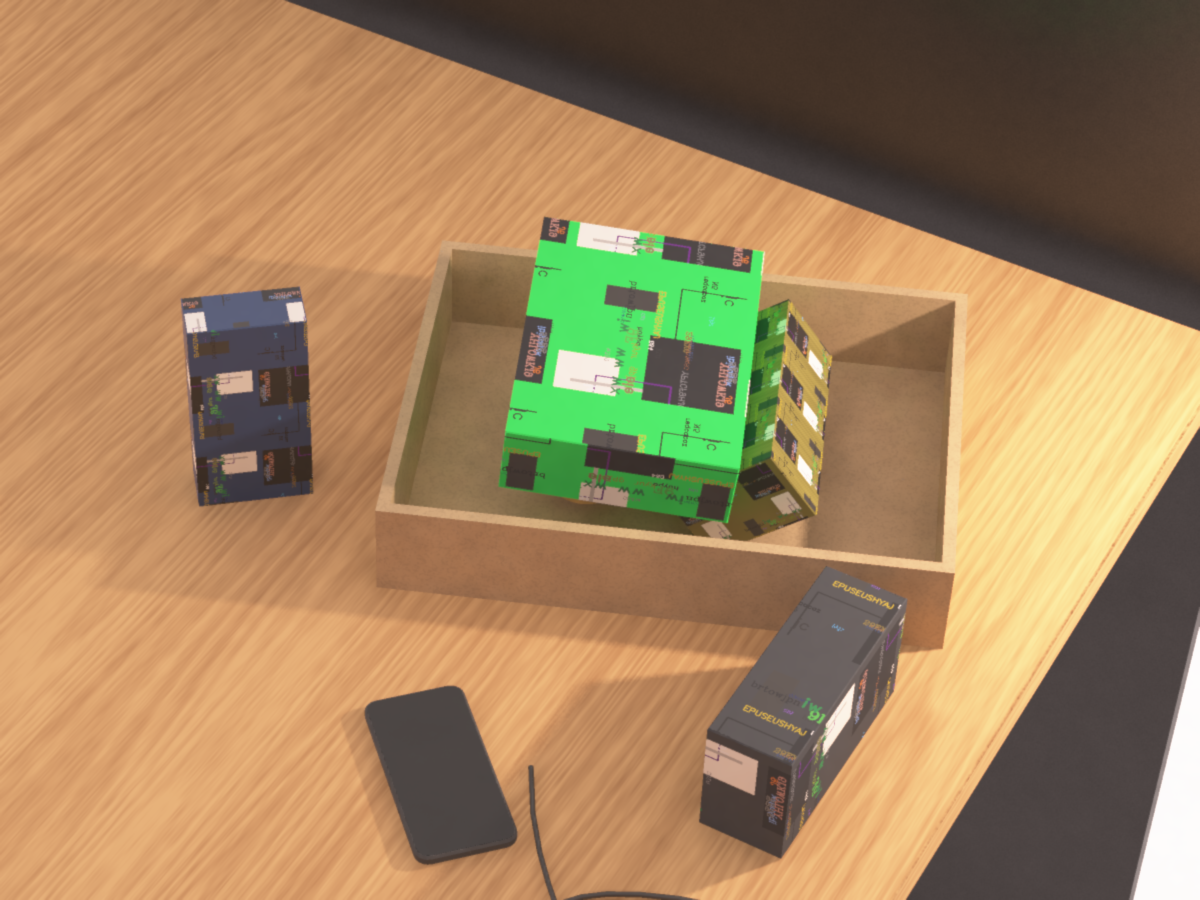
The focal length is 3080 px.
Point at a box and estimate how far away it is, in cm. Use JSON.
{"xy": [801, 711], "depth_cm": 198.0}
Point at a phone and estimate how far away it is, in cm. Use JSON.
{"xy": [440, 775], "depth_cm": 204.1}
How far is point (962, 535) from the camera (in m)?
2.238
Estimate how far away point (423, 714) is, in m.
2.080
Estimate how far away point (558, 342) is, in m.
2.173
